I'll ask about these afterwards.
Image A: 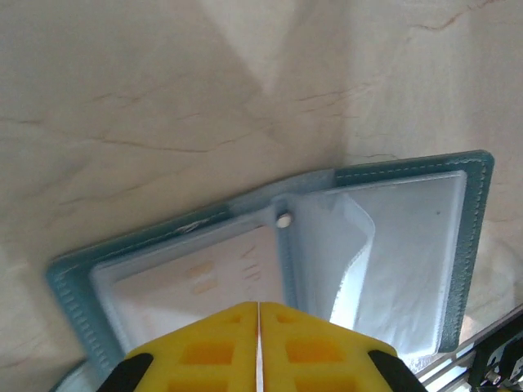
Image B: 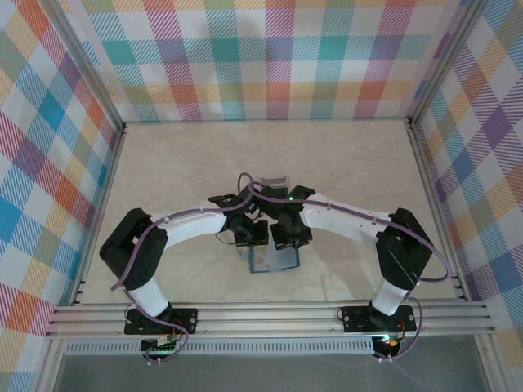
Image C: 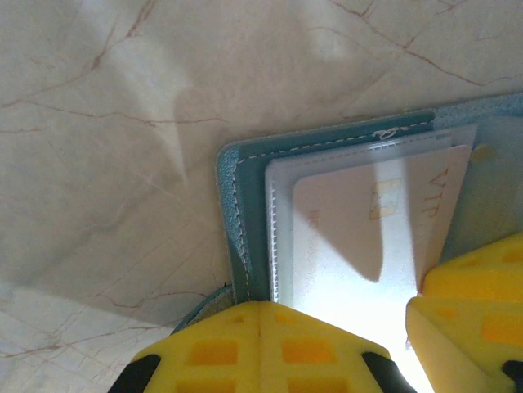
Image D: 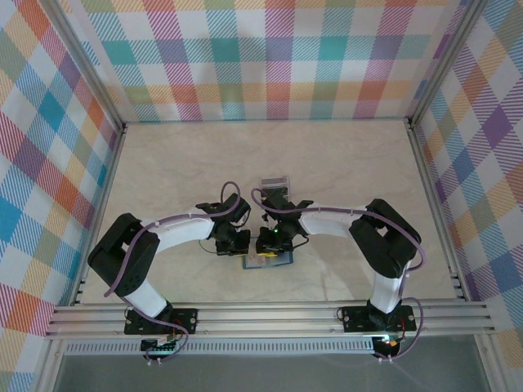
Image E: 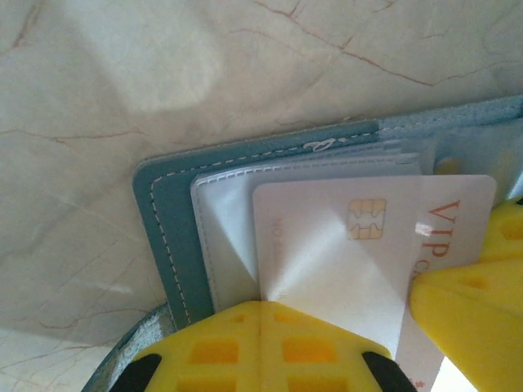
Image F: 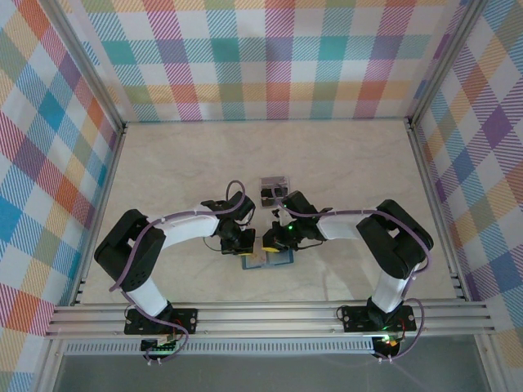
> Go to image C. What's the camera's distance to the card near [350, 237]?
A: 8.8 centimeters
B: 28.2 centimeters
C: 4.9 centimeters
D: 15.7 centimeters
A
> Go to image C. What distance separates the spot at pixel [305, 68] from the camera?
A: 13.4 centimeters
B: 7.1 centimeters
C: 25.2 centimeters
B
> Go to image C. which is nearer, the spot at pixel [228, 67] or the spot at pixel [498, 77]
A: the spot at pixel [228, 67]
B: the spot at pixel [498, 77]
A
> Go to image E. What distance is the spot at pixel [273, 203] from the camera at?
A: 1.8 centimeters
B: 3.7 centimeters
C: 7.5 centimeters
C
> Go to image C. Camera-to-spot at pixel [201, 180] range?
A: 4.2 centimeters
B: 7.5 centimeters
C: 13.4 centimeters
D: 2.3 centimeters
B
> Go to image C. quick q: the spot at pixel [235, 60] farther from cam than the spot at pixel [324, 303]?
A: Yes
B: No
B
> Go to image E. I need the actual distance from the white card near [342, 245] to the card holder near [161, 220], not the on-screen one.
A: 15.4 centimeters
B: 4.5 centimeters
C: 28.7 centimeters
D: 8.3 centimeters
B
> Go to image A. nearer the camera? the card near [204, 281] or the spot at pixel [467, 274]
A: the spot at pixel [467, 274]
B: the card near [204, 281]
B
